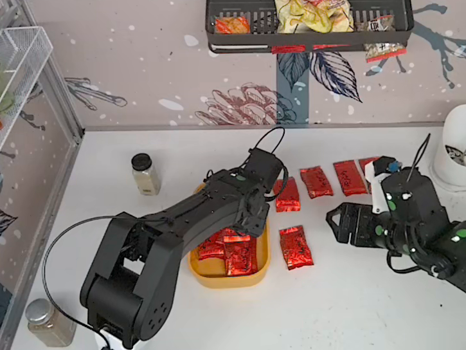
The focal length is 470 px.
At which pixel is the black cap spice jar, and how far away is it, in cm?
(144, 171), 103.3 cm
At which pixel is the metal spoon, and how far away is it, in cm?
(459, 156), 110.2 cm
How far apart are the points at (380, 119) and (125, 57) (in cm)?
67.3
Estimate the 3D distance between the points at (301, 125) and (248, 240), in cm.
42.3
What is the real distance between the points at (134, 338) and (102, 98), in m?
0.817
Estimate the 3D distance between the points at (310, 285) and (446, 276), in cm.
40.6
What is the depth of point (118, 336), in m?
0.553
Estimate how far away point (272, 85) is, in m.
1.192
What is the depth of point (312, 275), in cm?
96.0
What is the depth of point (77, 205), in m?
1.070
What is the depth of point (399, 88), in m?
1.206
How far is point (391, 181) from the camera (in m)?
0.657
